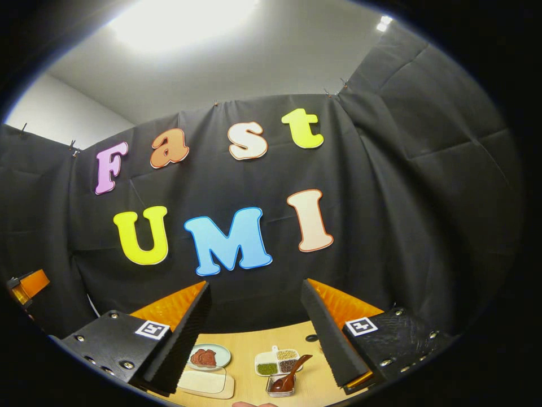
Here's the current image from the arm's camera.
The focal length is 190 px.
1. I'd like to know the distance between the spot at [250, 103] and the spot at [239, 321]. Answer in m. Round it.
1.38
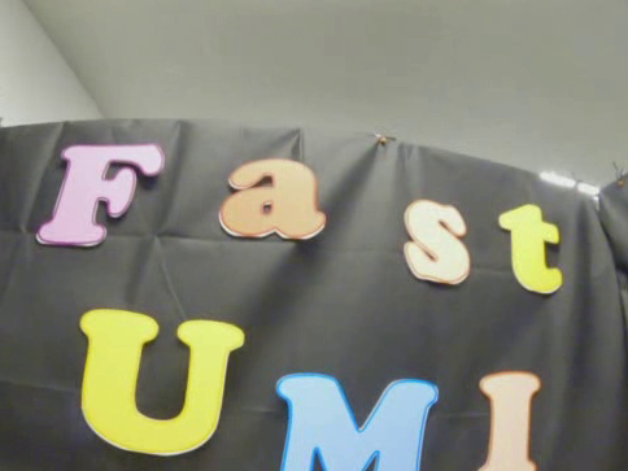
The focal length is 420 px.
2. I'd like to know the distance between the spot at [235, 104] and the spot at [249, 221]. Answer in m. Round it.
2.03
